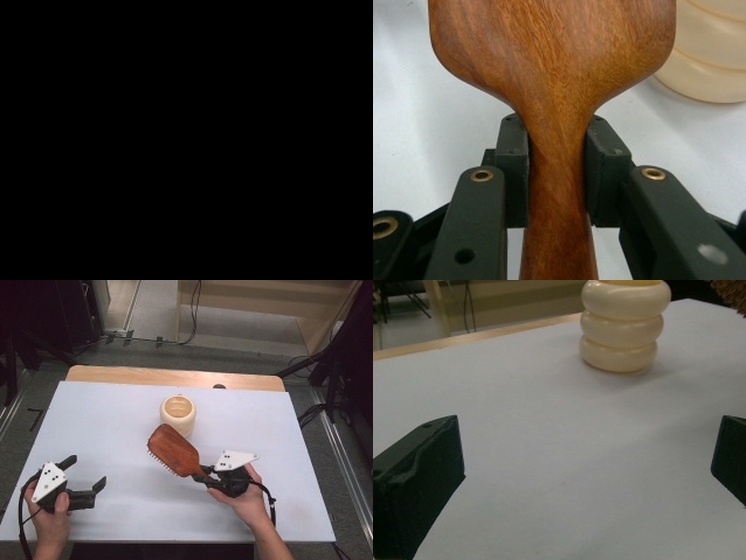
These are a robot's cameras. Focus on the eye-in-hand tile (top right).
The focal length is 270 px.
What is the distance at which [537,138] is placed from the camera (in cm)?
9.1

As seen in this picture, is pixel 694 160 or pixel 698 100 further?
pixel 698 100

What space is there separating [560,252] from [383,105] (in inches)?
7.68

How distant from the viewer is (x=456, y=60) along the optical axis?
3.52 inches

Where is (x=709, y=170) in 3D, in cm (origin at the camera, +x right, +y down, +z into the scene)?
(9.8, 2.0, 18.4)

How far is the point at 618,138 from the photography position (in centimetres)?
8.8

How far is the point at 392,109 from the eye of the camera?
20.1 centimetres

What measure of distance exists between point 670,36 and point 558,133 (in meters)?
0.054

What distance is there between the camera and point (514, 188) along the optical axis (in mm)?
79

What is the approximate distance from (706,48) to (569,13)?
0.445 ft

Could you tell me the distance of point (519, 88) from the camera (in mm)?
91

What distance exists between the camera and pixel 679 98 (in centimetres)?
22.3

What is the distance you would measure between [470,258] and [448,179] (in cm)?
13.3

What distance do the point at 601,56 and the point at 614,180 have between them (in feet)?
0.138

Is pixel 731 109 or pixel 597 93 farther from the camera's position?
pixel 731 109

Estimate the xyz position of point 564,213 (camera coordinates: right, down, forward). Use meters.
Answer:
(0.001, 0.024, 0.088)

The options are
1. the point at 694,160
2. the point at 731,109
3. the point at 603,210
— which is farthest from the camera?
the point at 731,109

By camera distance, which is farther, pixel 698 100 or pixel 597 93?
pixel 698 100

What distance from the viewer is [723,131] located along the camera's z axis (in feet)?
0.672

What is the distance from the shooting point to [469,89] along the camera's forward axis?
21.7cm

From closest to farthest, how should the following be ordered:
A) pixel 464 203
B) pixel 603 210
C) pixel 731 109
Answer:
1. pixel 464 203
2. pixel 603 210
3. pixel 731 109

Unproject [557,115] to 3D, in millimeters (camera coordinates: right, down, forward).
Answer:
(-1, -8, 91)
